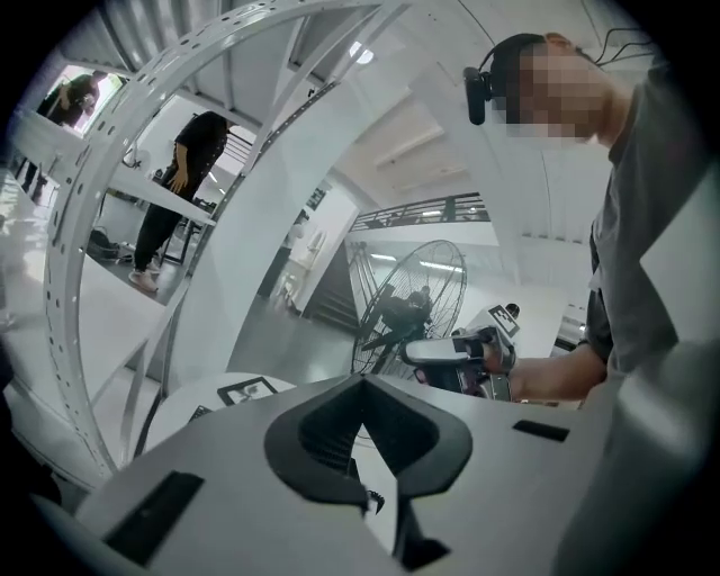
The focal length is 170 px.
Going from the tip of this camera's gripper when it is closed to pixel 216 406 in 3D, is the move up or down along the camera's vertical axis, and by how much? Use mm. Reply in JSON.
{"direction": "down", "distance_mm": 204}

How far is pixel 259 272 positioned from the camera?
53.7 cm

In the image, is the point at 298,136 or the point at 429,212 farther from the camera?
the point at 429,212

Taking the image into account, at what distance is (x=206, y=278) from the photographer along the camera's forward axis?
0.430 meters

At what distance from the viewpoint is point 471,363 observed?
0.196 meters

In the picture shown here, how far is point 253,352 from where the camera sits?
6.717 ft

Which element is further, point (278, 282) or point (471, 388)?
point (278, 282)

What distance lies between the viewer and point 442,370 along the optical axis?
201mm

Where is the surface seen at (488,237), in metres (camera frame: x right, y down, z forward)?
(1.954, -0.776, 2.129)

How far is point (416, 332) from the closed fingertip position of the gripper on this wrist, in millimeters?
669

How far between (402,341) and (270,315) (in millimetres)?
2207

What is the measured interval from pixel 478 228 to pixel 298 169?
283.8 cm

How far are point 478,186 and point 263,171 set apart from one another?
1903mm

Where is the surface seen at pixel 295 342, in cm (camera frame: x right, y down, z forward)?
(-94.8, 80.0, 241.9)

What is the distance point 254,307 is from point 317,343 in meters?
1.109

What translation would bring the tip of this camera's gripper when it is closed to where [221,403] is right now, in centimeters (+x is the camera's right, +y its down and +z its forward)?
(-31.8, 20.4, 16.9)

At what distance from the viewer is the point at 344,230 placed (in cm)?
261.5

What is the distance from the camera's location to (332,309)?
2.986 m

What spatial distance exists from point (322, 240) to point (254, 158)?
2.519 metres

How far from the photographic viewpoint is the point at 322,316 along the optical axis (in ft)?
9.230

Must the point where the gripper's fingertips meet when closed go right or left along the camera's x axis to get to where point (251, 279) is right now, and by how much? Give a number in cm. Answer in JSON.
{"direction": "left", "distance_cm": 37.3}

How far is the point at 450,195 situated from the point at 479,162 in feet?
7.356

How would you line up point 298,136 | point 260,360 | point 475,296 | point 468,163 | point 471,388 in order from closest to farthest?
1. point 471,388
2. point 298,136
3. point 468,163
4. point 260,360
5. point 475,296

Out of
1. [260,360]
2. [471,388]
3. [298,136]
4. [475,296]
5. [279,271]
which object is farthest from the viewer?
[475,296]

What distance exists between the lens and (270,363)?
2.148m

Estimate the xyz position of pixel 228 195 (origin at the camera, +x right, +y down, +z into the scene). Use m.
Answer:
(-0.456, -0.334, 0.469)
